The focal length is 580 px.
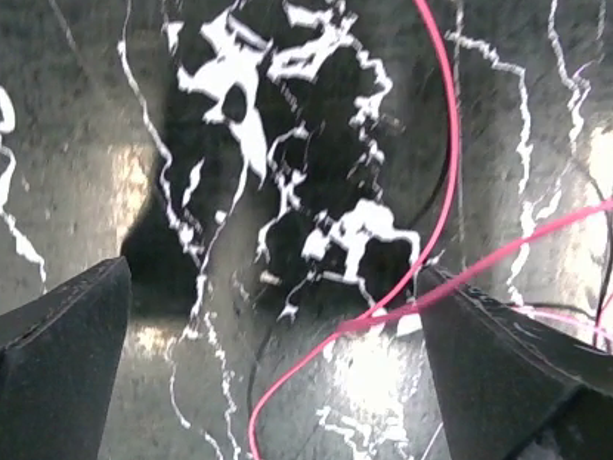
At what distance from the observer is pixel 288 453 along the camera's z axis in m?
0.170

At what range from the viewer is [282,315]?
0.517 ft

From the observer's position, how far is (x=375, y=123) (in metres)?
0.143

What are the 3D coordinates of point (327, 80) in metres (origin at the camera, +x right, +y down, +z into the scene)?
(0.005, -0.037, 0.140)

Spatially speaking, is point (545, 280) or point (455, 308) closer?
point (455, 308)

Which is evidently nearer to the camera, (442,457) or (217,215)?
(217,215)

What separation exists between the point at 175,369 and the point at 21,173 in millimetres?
67

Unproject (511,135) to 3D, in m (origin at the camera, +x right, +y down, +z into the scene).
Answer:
(0.051, -0.024, 0.144)

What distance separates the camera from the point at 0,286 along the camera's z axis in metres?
0.155

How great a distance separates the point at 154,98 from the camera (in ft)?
0.462

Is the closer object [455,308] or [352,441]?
[455,308]

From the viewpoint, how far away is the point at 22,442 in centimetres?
8.5

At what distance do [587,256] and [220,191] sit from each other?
9.7 centimetres

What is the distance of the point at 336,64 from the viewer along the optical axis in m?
0.139

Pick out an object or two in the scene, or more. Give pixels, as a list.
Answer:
- thin black cable [607,261]
- red cable [454,114]

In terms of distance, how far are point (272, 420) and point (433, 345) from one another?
55mm

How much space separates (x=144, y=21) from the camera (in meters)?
0.136

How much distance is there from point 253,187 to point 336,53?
3.9 centimetres
